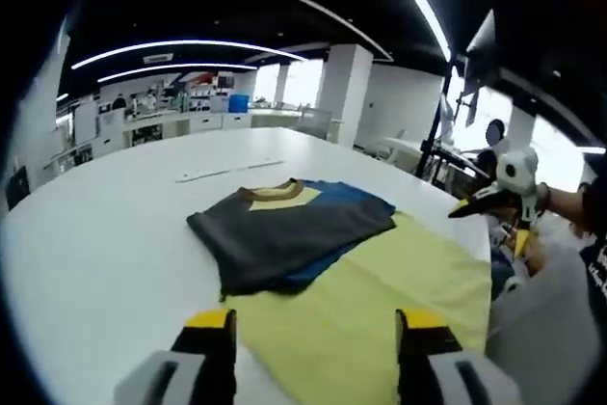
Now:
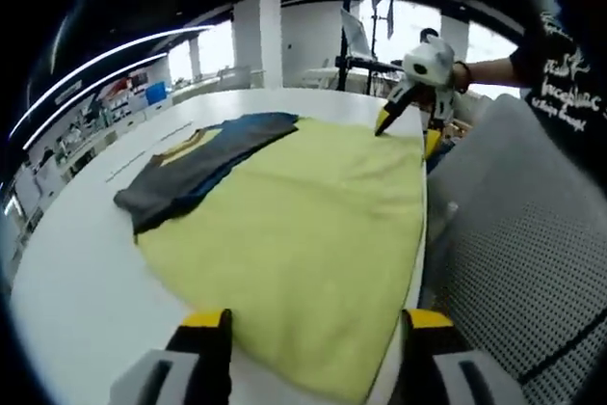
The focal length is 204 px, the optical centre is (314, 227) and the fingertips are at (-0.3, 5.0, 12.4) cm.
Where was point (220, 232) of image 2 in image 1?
[330, 335]
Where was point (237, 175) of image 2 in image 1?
[343, 266]
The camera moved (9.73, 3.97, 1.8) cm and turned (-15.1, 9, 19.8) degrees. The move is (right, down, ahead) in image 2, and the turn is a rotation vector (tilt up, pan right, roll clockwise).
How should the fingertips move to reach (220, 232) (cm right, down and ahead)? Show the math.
Match in image 1: (330, 335)
Lens distortion: too large to triangulate
Depth by eye: about 16.9 cm
Right of the camera: about -8.4 cm
Down from the camera: about 0.5 cm
From the fingertips = (right, down, depth) - fingertips = (-8.4, 0.5, 16.9) - (-0.3, 5.0, 12.4) = (-8.1, -4.5, 4.5) cm
Between the fingers? no
